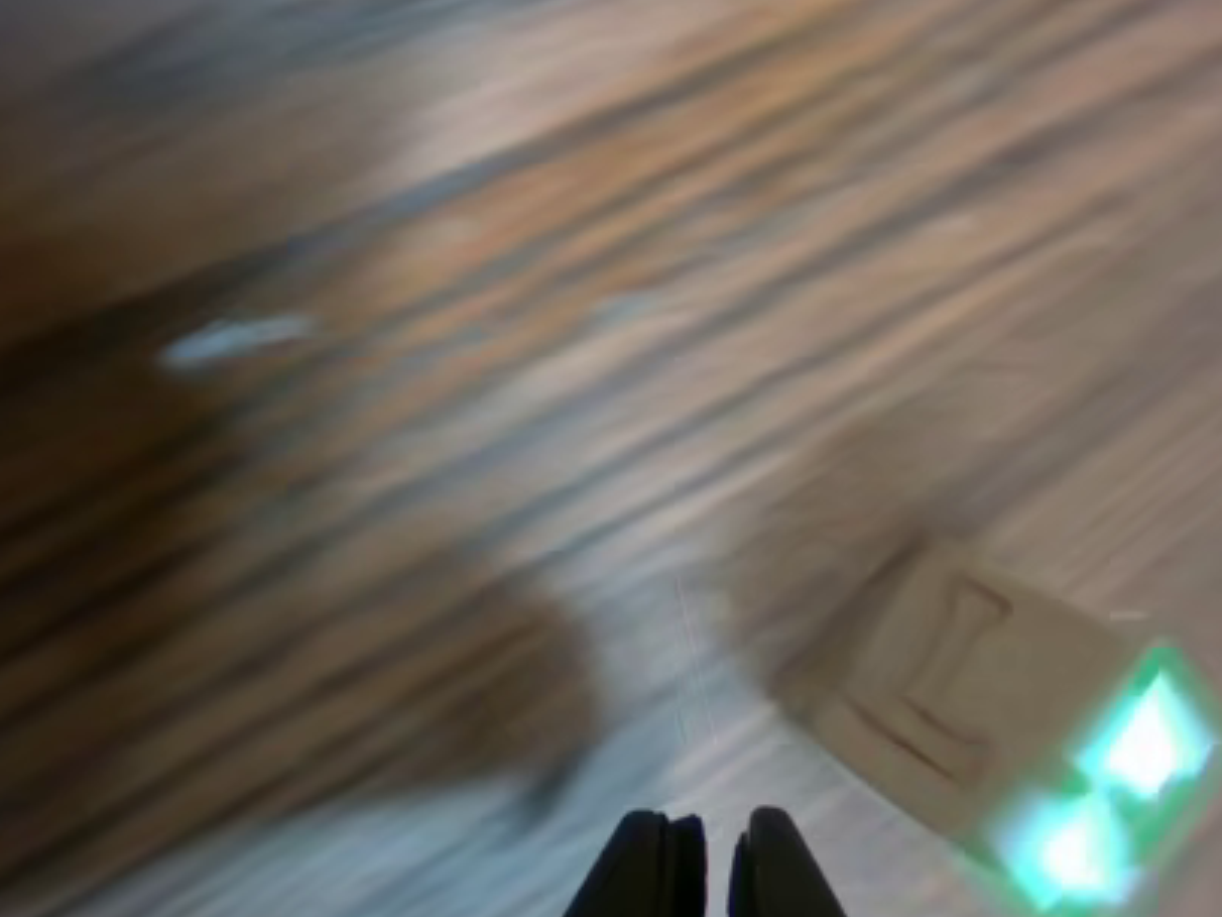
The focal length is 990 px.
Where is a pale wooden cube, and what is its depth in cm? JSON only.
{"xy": [960, 670], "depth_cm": 10.7}
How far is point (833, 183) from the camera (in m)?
0.098
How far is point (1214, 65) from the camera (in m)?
0.120
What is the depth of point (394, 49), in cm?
7.4
